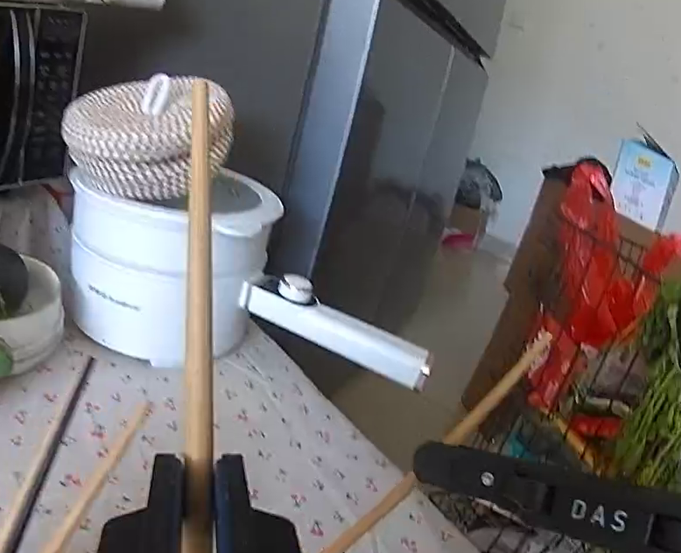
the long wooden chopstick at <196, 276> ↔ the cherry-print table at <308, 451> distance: 41 cm
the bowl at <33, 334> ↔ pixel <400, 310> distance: 103 cm
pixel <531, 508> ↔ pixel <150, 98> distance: 49 cm
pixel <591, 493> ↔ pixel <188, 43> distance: 77 cm
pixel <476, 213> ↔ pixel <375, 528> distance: 234 cm
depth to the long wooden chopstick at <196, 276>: 14 cm
